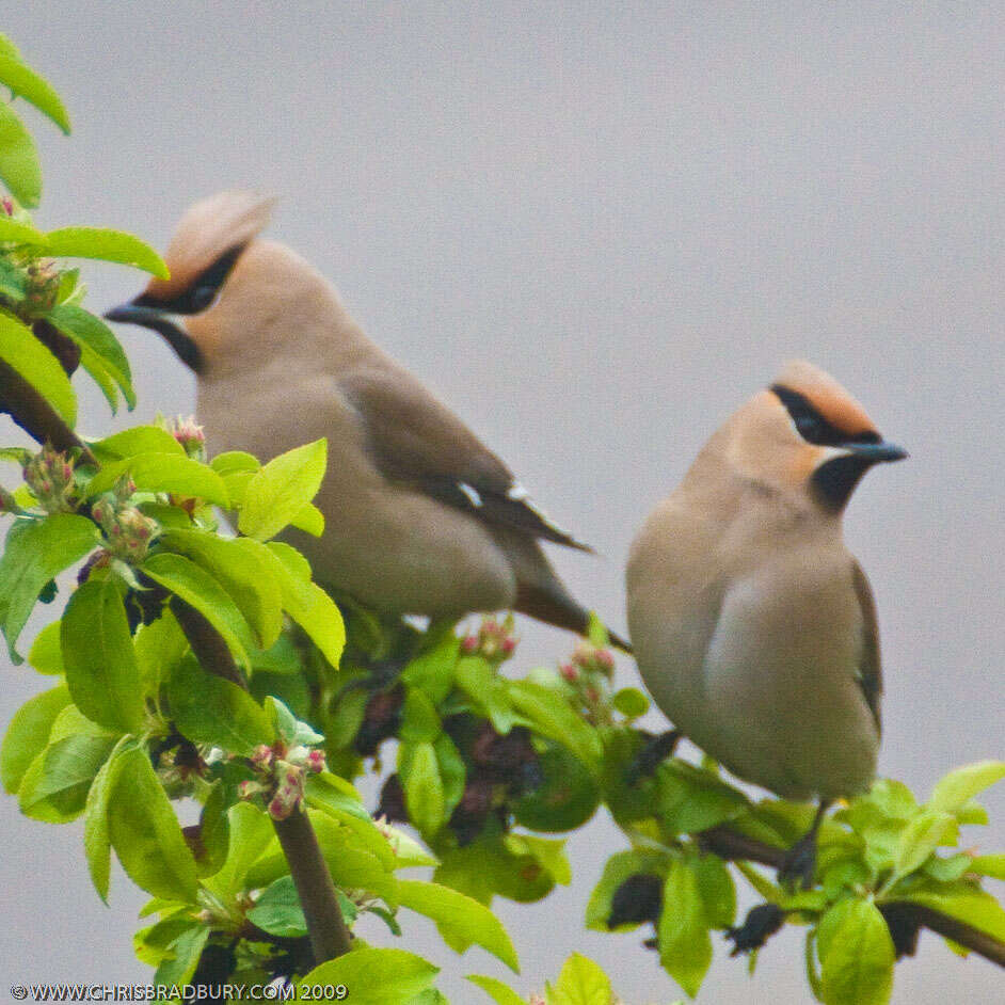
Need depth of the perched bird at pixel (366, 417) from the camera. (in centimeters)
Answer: 59.5 centimeters
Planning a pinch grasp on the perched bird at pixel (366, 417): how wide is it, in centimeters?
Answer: 5.4 centimeters
